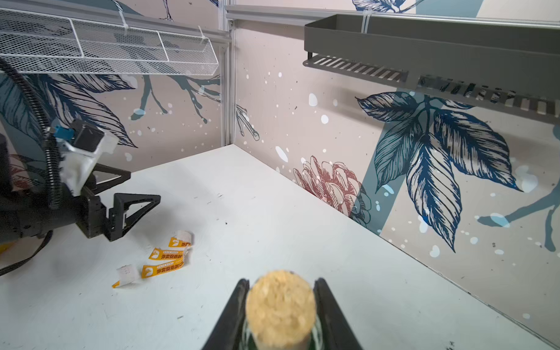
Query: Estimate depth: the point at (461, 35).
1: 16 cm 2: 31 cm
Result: 2
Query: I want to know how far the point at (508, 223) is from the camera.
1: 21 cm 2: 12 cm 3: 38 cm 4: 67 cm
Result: 3
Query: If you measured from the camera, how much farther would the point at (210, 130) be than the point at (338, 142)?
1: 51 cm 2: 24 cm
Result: 2
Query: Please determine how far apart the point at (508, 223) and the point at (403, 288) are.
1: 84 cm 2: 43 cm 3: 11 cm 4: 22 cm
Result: 4
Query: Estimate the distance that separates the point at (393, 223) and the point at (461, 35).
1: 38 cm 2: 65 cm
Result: 1
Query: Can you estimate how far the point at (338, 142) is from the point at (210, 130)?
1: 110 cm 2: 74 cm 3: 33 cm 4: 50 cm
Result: 4
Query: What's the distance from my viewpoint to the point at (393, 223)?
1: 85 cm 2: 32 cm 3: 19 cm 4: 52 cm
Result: 4
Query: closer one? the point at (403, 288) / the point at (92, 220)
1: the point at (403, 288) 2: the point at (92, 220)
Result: 2
